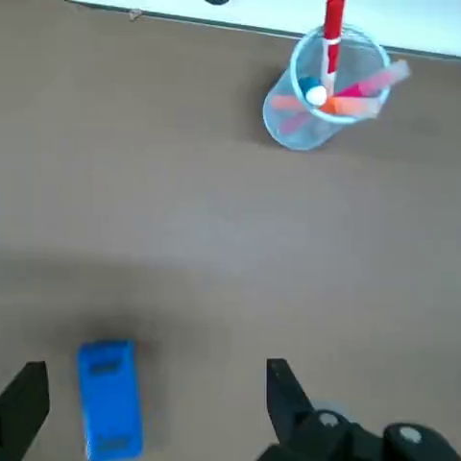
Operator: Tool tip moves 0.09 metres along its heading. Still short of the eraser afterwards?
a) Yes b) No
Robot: a) Yes
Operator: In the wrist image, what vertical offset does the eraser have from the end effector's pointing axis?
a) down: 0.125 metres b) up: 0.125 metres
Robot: a) down: 0.125 metres
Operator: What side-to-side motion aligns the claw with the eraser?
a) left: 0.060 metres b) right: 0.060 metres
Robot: a) left: 0.060 metres
